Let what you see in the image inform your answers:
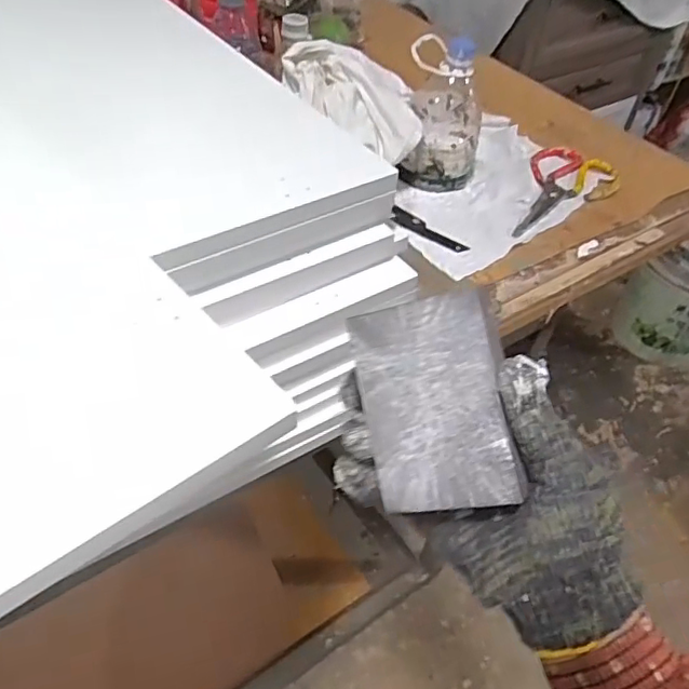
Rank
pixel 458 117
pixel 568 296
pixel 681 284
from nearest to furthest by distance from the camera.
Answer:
pixel 568 296 < pixel 458 117 < pixel 681 284

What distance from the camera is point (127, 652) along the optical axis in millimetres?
1062

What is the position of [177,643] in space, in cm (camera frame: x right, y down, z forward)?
(-29.3, 52.5, 110.1)

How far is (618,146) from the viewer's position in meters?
0.907

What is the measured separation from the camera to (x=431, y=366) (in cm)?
29.7

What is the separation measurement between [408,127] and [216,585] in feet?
2.859

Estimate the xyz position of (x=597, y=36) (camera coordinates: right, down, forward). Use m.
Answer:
(0.661, -0.804, 1.633)

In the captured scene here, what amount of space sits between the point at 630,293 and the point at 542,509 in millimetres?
1588

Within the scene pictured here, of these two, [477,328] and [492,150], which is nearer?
[477,328]

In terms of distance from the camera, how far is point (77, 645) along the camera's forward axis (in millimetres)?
1018

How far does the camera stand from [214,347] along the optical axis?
0.307 meters

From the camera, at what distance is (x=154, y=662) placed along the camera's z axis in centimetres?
107.9

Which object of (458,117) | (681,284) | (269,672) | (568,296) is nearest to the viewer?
(568,296)

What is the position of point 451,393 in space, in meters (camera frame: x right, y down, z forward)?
(0.050, 0.023, 0.293)

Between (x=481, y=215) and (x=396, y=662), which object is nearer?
(x=481, y=215)

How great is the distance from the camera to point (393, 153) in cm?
71.3

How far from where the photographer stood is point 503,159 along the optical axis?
849mm

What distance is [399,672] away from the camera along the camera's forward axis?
1.168 metres

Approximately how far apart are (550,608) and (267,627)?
3.255ft

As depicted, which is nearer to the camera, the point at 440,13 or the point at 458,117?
the point at 458,117

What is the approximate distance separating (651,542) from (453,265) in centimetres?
107.0

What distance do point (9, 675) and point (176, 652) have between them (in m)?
0.263

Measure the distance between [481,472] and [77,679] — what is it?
1000mm
